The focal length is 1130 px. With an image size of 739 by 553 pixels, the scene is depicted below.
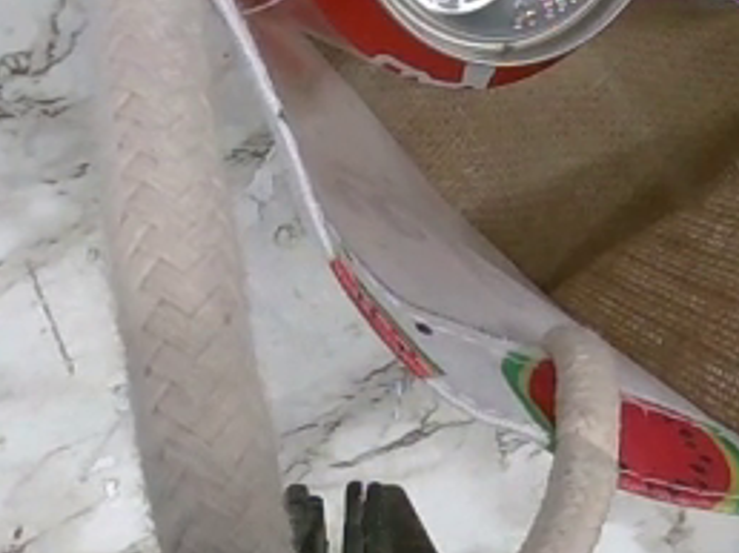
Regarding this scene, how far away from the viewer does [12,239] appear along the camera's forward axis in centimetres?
28.5

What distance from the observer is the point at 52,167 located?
28.3 cm

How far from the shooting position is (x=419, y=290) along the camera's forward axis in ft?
0.592

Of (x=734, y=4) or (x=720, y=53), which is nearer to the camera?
(x=734, y=4)

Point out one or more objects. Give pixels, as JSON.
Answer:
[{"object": "rope handle", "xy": [167, 181]}]

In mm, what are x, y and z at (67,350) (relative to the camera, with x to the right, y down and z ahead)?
(-79, 20, 296)

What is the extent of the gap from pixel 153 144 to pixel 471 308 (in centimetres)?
11.4

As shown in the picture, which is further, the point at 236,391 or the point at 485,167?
the point at 485,167

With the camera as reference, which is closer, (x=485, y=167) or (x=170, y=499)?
(x=170, y=499)

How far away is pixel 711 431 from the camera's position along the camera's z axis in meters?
0.202

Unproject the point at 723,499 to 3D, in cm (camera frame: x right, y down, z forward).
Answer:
(5.6, 3.5, 17.4)

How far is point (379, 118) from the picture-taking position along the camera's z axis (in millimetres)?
296

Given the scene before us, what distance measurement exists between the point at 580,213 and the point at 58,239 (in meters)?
0.140

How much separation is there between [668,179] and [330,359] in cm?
10.8

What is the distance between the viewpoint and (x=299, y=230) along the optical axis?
0.303 meters

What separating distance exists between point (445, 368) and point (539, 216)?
0.158m

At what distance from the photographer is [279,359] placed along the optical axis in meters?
0.311

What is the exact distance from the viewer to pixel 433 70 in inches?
7.40
